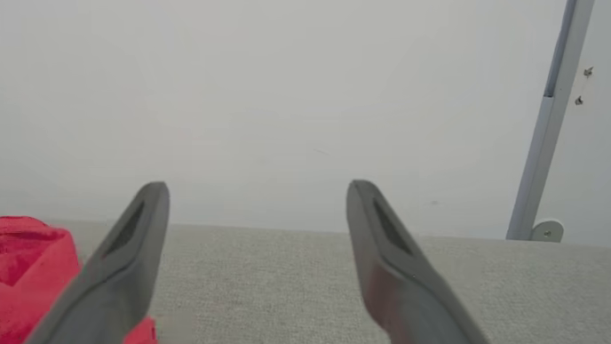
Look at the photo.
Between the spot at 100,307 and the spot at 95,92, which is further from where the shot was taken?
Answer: the spot at 95,92
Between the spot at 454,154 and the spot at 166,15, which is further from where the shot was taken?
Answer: the spot at 454,154
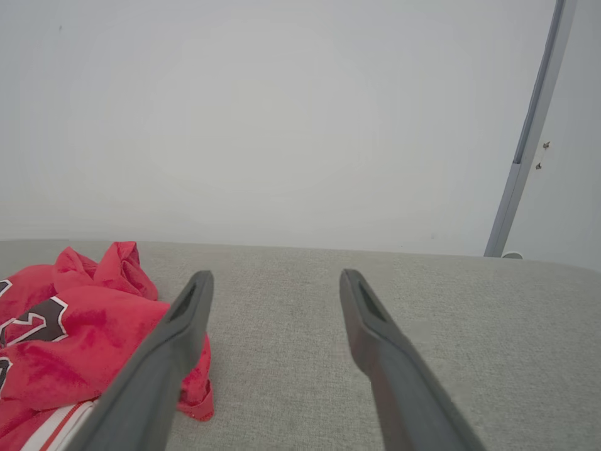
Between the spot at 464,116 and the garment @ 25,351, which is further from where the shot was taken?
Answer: the spot at 464,116
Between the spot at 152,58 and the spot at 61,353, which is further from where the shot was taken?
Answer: the spot at 152,58
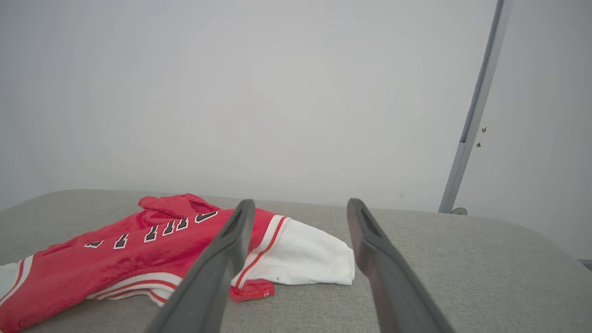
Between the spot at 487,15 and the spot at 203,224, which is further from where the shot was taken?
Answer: the spot at 487,15
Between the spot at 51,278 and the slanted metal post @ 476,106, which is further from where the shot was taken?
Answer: the slanted metal post @ 476,106
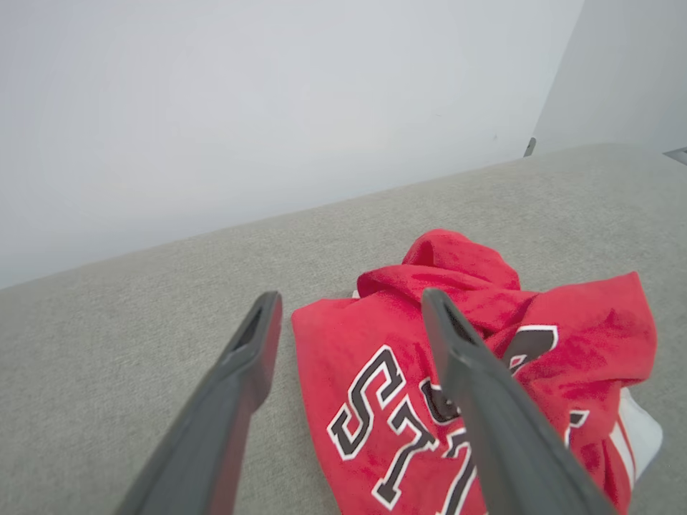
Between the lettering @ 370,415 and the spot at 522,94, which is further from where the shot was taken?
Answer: the spot at 522,94
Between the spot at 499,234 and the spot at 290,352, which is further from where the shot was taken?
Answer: the spot at 499,234
